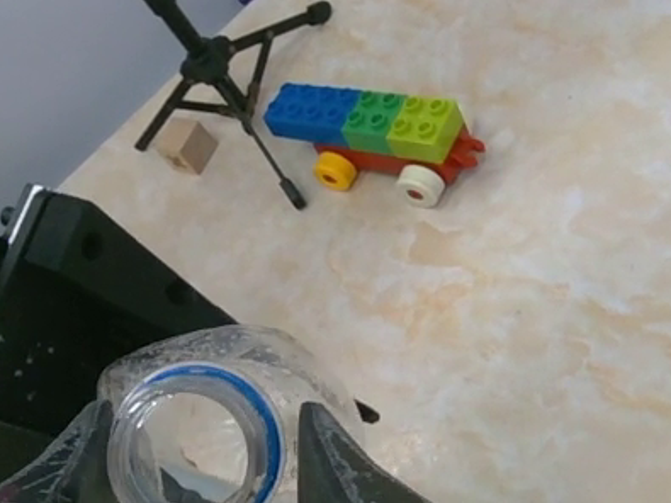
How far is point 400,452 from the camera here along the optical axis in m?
0.390

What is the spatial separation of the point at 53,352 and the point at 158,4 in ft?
1.130

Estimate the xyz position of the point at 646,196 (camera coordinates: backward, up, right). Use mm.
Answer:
(-417, 28, 161)

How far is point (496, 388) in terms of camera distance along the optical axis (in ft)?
1.277

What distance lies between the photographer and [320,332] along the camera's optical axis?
17.76 inches

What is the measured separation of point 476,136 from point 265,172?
0.151 meters

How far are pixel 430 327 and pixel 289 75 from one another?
0.262 meters

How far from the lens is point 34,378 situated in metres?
0.192

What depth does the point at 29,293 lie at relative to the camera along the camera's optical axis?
18.7cm

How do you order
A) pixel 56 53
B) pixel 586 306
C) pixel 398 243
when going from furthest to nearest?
pixel 56 53 → pixel 398 243 → pixel 586 306

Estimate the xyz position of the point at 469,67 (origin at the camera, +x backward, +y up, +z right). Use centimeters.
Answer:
(-51.8, 12.1, 8.6)

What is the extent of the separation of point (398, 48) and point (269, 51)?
96 millimetres

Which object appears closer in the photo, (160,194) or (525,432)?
(525,432)

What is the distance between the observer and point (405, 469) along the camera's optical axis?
0.384 m

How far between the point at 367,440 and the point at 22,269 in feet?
0.844

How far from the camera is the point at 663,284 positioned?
1.269 ft

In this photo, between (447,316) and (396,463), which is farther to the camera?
(447,316)

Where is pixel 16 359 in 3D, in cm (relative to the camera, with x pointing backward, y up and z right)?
(-18.6, -2.9, -8.6)

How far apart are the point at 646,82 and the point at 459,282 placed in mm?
157

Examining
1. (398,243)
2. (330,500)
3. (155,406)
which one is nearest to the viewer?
(330,500)

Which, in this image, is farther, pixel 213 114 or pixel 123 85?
pixel 123 85

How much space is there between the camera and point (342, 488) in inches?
3.86

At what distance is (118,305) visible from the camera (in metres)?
0.196
